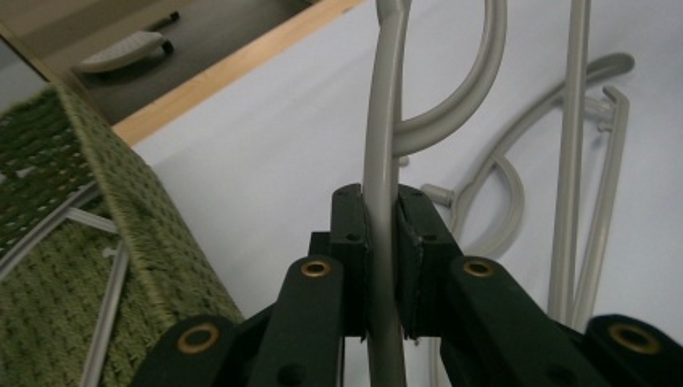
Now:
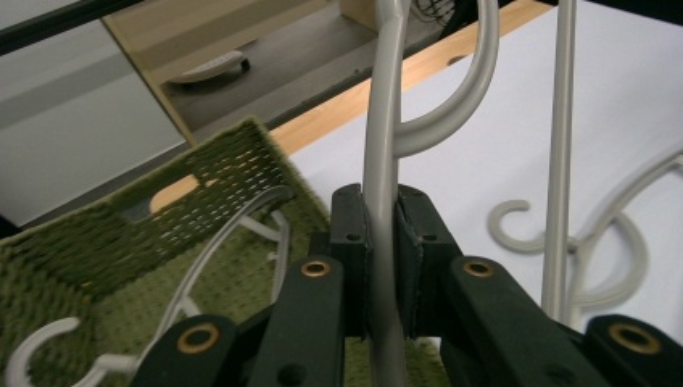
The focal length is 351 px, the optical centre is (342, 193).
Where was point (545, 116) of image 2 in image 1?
[433, 61]
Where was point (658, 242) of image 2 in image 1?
[538, 184]
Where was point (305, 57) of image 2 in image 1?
[232, 34]
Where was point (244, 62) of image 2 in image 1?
[165, 44]
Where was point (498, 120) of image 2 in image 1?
hidden
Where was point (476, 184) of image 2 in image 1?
[353, 142]
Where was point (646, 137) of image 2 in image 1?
[533, 73]
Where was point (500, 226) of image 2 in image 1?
hidden
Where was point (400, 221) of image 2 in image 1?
on the gripper
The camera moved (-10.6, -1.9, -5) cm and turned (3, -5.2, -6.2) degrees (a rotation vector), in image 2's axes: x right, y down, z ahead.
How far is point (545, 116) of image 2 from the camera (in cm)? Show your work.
Same point in image 1: (433, 61)
Lens distortion: small
Corrected for the turn = (433, 61) rotated by (-3, 5.2, 6.2) degrees = (479, 90)
Parallax in x = 479 − 545 = -66 px
Pixels from centre = 479 − 342 = 137 px
Depth = (focal length × move right − pixels from centre × move ahead) ÷ parallax = (351 × (-10.6) − 137 × (-5)) ÷ (-66) = (-3720.6 − (-685)) ÷ (-66) = -3035.6 ÷ (-66) = 46.0 cm
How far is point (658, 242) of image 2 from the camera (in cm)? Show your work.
Same point in image 1: (538, 184)
Lens distortion: small
Corrected for the turn = (538, 184) rotated by (-3, 5.2, 6.2) degrees = (581, 227)
Parallax in x = 581 − 658 = -77 px
Pixels from centre = 581 − 342 = 239 px
Depth = (focal length × move right − pixels from centre × move ahead) ÷ parallax = (351 × (-10.6) − 239 × (-5)) ÷ (-77) = (-3720.6 − (-1195)) ÷ (-77) = -2525.6 ÷ (-77) = 32.8 cm
